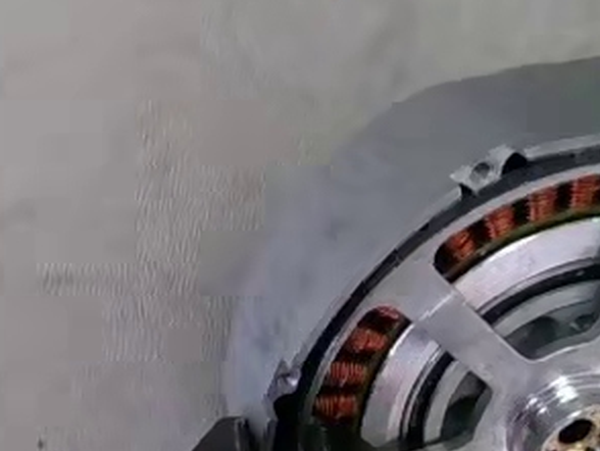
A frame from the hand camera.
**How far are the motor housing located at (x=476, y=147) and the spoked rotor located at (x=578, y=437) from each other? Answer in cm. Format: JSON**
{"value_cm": 4.1}

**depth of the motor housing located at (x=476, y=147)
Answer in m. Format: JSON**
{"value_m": 0.092}

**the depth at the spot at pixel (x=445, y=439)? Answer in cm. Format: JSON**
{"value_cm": 10.7}

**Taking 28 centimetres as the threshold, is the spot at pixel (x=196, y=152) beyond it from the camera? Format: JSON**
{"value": false}

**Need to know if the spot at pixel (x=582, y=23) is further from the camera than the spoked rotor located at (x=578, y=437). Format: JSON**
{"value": true}

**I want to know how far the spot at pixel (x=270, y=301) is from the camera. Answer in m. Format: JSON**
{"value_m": 0.100}

